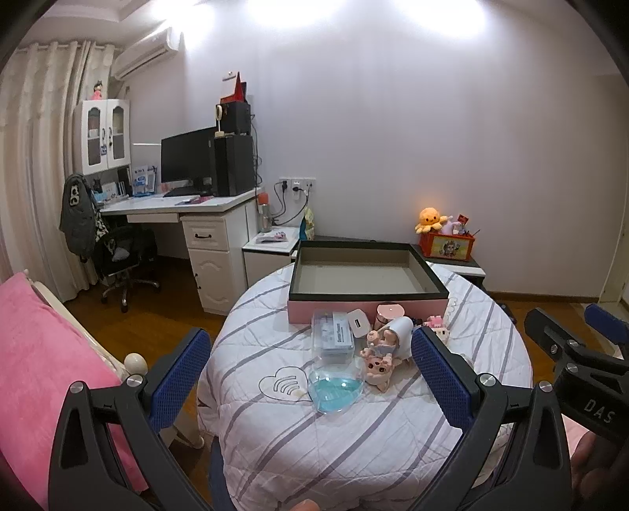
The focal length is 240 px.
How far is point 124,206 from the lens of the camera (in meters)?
1.438

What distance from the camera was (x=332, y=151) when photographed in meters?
1.439

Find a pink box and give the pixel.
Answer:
[368,311]

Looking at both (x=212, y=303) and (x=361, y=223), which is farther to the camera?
(x=361, y=223)

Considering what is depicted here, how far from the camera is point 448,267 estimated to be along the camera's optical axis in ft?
4.053

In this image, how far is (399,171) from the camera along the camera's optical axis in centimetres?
139.5

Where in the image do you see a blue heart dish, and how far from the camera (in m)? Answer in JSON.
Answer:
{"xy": [334, 391], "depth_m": 0.271}

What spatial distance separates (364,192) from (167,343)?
155.8 centimetres

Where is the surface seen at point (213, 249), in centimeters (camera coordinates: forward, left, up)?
(127.9, 53.1, 5.3)

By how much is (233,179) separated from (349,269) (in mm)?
1045

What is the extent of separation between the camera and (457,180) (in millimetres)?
1317

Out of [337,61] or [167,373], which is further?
[337,61]

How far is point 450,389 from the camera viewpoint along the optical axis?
67 millimetres

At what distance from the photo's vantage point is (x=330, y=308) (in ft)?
1.270

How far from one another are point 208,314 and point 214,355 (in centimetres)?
129.1

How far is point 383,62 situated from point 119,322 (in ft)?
8.261

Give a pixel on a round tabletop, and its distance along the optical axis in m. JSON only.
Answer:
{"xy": [354, 444], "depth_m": 0.201}

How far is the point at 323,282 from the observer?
51.7 centimetres

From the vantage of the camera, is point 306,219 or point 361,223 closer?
point 306,219

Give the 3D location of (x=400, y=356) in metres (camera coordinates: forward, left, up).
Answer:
(0.283, -0.120, -0.127)
